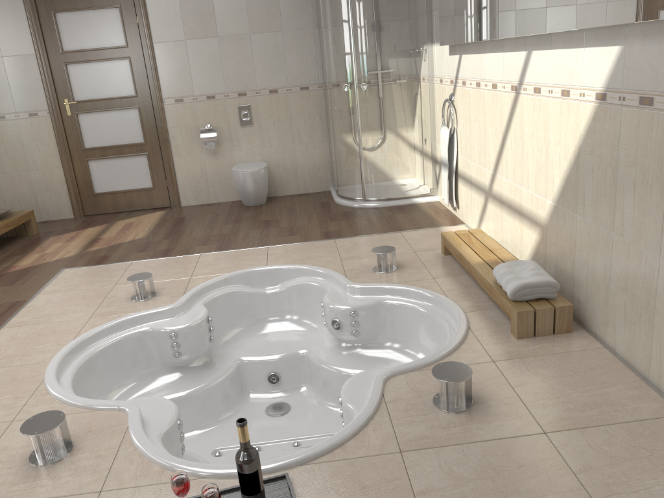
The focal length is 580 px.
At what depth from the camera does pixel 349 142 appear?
5.07 meters

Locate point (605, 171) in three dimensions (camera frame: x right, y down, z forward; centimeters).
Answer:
(111, -32, 234)

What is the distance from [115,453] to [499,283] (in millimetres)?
1847

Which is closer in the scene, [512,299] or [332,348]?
[512,299]

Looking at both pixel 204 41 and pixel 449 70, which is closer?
pixel 449 70

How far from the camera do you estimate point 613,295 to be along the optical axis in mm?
2392

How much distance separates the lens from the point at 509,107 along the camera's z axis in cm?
327

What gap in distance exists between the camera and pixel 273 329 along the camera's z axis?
3794 mm

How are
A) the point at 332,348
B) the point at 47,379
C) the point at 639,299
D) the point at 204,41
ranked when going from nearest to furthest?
the point at 639,299, the point at 47,379, the point at 332,348, the point at 204,41

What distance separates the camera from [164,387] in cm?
324

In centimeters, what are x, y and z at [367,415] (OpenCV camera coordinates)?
(13, 61, 212)

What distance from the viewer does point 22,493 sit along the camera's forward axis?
1.91 meters

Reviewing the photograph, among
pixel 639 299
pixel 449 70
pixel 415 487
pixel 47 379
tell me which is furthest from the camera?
pixel 449 70

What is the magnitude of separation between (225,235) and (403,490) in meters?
3.22

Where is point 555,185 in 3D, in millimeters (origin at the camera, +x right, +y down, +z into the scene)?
(1090, -312, 2807)

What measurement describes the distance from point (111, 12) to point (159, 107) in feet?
3.02

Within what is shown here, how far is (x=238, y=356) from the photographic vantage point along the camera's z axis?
11.5 feet

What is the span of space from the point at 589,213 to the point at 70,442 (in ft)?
7.56

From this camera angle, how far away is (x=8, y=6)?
16.9 ft

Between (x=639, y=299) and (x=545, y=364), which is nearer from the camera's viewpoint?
(x=639, y=299)

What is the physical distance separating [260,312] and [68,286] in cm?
129

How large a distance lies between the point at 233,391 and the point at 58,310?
3.80 ft

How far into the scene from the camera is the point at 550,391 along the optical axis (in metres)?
2.20
